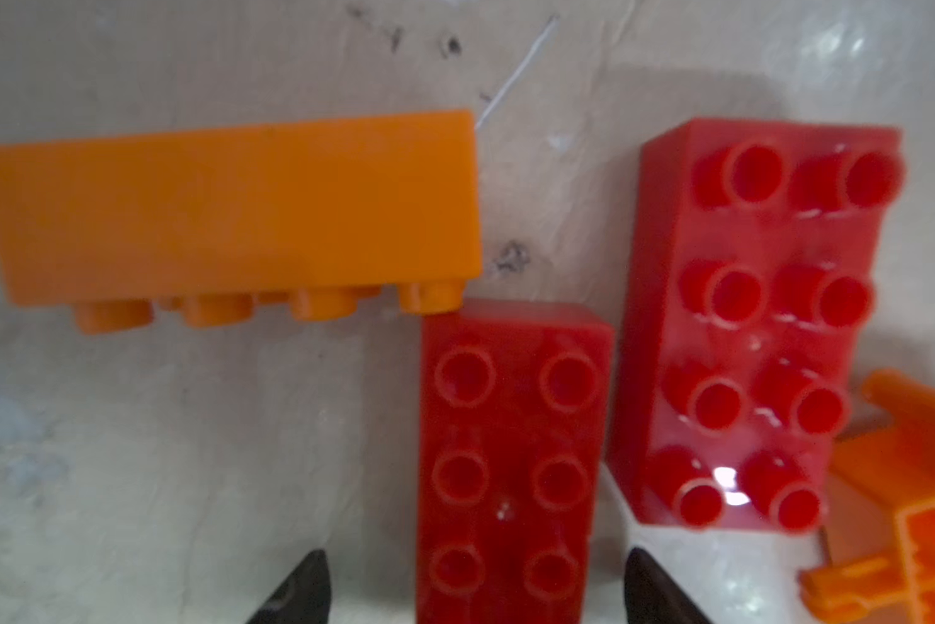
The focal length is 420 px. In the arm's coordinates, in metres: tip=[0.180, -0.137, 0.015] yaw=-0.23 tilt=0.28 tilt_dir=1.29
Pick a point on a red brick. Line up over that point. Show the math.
Red brick: pixel (507, 485)
Where the gripper would land: (479, 566)
Gap right in the picture: about 0.005 m
Gap up in the picture: about 0.029 m
Picture right, in the arm's axes = (cos(yaw), sin(yaw)) = (cos(-0.23), sin(-0.23)) = (0.974, -0.228)
Picture up, in the arm's axes = (-sin(yaw), cos(yaw)) = (0.228, 0.974)
Move = gap right * picture right + gap up * picture up = 0.005 * (0.974, -0.228) + 0.029 * (0.228, 0.974) = (0.011, 0.027) m
New position = tip + move = (0.180, -0.137) + (0.011, 0.027) = (0.191, -0.110) m
Distance to move = sqrt(0.011^2 + 0.027^2) = 0.029 m
Lined up already (within 0.02 m)? 0.029 >= 0.02, so no
